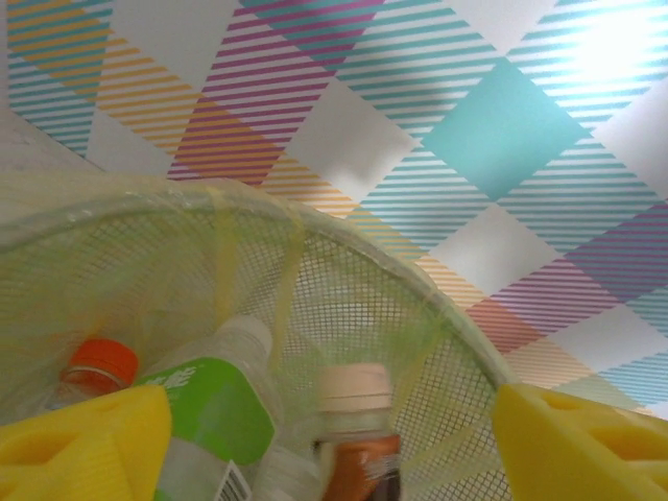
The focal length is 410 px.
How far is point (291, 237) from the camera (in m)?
0.181
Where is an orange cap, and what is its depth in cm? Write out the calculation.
Location: (102, 363)
Endpoints: (78, 349), (136, 367)
Size in pixels = sqrt((136 - 78)^2 + (367 - 349)^2) = 61 px
Real size ≈ 2.9 cm
Depth = focal length * real size / size in pixels = 410 * 2.9 / 61 = 19.5 cm
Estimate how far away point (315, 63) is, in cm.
31.6
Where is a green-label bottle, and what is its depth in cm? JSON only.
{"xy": [198, 418], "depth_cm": 13.5}
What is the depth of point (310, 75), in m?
0.324
